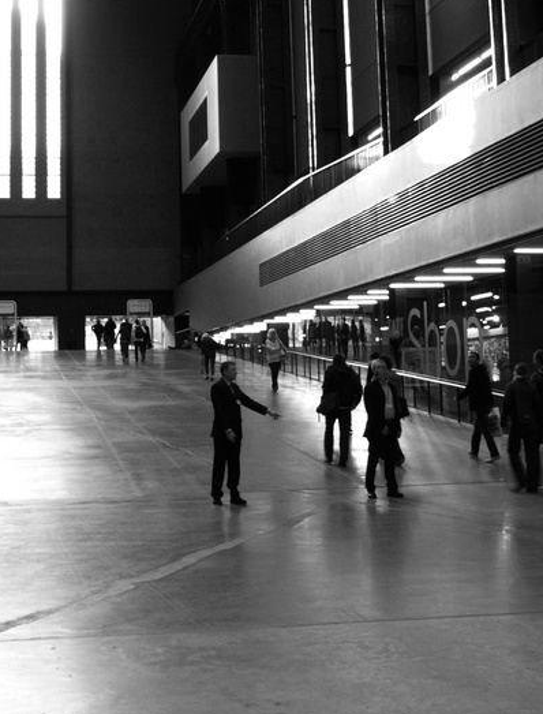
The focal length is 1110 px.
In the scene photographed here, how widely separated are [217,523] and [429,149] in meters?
14.9

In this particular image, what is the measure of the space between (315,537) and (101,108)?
156ft

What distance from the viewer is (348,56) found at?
35502 millimetres

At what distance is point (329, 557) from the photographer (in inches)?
360

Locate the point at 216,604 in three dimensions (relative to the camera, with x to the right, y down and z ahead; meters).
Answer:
(-0.37, 1.62, 7.54)

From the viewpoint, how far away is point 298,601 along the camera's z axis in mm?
7650

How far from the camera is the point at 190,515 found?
11.1 m

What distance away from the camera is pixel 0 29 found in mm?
53284

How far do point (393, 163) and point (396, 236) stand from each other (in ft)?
6.31

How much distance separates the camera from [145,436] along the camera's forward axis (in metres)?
17.3

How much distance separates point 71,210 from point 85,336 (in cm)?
642

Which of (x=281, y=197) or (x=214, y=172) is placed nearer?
(x=281, y=197)

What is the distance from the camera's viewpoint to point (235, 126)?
4470cm

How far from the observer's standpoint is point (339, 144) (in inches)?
1437

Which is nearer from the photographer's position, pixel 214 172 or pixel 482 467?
pixel 482 467

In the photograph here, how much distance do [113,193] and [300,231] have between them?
23098 mm

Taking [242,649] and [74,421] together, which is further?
[74,421]

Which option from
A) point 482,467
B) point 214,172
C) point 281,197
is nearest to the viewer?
point 482,467

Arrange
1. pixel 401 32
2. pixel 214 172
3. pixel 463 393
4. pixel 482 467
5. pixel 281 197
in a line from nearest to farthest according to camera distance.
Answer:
pixel 482 467 < pixel 463 393 < pixel 401 32 < pixel 281 197 < pixel 214 172

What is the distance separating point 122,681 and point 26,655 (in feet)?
2.48

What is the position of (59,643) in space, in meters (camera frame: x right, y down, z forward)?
(-1.24, 1.66, 6.56)

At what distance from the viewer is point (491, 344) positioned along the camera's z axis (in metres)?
18.3

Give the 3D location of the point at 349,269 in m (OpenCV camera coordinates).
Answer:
(2.04, -2.30, 29.34)
